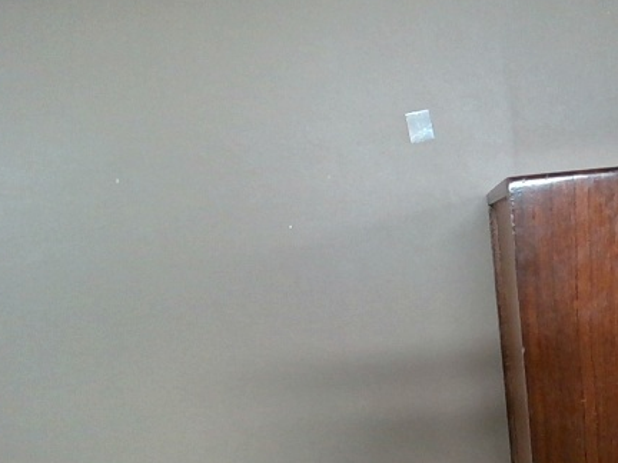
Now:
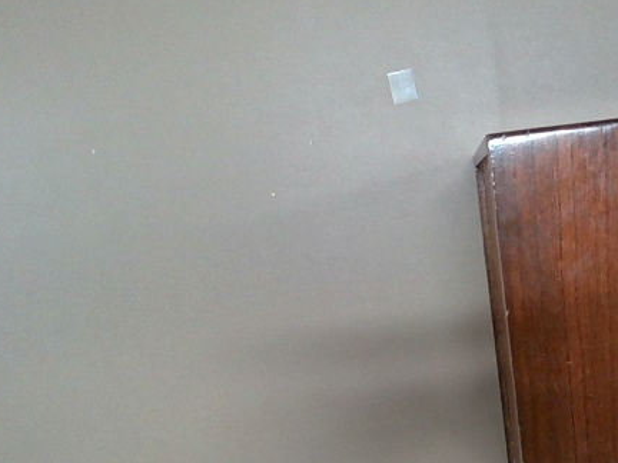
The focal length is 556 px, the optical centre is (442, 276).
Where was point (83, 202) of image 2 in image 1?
[104, 229]
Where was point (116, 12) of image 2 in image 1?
[147, 49]
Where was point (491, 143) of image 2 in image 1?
[511, 186]
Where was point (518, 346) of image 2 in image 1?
[533, 383]
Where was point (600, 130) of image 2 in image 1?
[616, 176]
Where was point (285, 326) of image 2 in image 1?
[296, 356]
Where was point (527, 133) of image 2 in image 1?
[546, 177]
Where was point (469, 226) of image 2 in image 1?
[481, 262]
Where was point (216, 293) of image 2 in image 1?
[230, 322]
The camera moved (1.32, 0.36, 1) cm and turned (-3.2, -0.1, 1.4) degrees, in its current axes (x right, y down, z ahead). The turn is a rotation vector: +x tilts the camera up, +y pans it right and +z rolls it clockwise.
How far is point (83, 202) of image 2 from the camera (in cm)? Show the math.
Match in image 1: (104, 229)
Lens distortion: small
Corrected for the turn = (104, 229) rotated by (3.2, 0.1, -1.4) degrees = (102, 206)
Shift in x = 102 − 83 = 19 px
Pixels from centre = 102 − 442 = -340 px
Depth = (focal length × move right − pixels from centre × move ahead) / shift = (556 × 1.32 − (-340) × 1) / 19 = (733.92 − (-340)) / 19 = 1073.92 / 19 = 56.5 cm
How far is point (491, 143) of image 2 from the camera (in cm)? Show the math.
Match in image 1: (511, 186)
Lens distortion: small
Corrected for the turn = (511, 186) rotated by (3.2, 0.1, -1.4) degrees = (510, 152)
Shift in x = 510 − 491 = 19 px
Pixels from centre = 510 − 442 = 68 px
Depth = (focal length × move right − pixels from centre × move ahead) / shift = (556 × 1.32 − 68 × 1) / 19 = (733.92 − 68) / 19 = 665.92 / 19 = 35.0 cm
